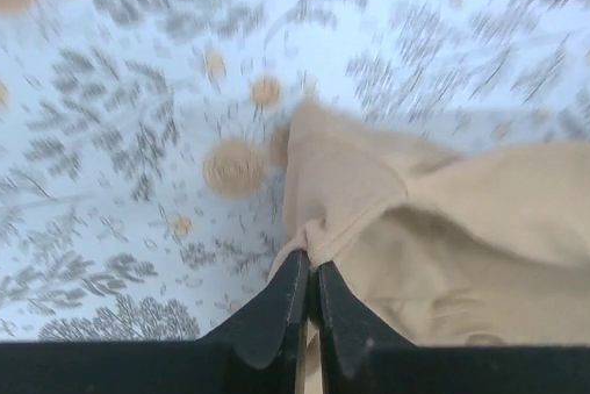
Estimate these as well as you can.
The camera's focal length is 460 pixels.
Q1. quick check: the tan cloth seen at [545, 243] left or right of the tool tip
A) left
B) right
A1. B) right

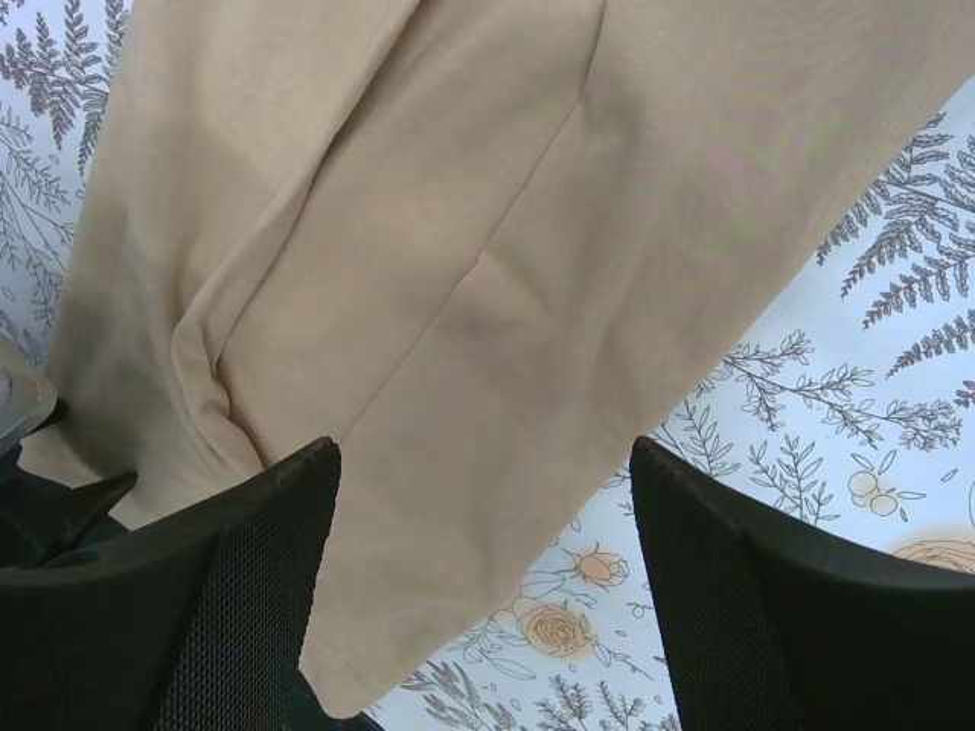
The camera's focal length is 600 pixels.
Q2. quick check: the tan cloth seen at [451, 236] left or right of the tool tip
A) left
B) right
A2. A) left

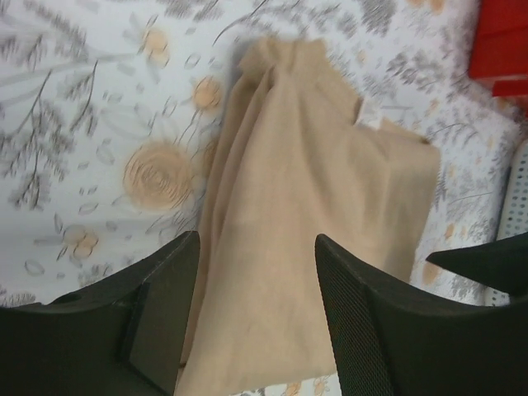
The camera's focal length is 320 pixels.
Q3. quick check: the tan cloth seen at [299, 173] left or right of the tool tip
A) right
B) left
A3. A) right

